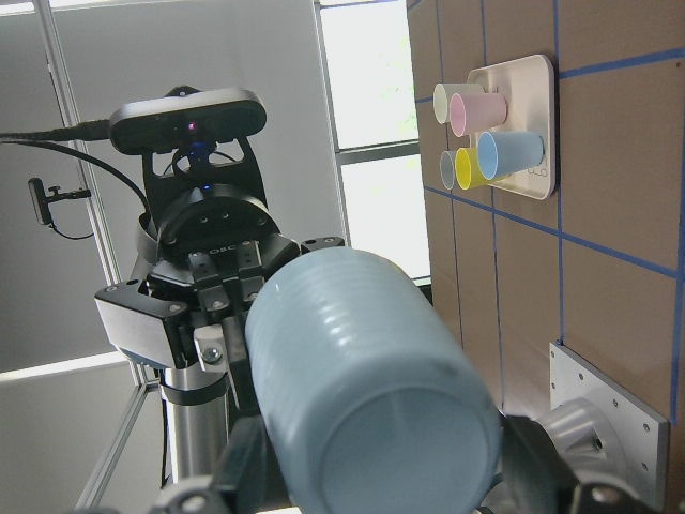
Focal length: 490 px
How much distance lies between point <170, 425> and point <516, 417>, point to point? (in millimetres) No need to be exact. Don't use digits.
Three hundred twenty-one millimetres.

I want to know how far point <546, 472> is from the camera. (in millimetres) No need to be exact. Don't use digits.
One hundred sixteen millimetres.

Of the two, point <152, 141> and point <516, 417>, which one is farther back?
Point <152, 141>.

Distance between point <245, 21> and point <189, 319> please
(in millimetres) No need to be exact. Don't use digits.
Two thousand twelve millimetres.

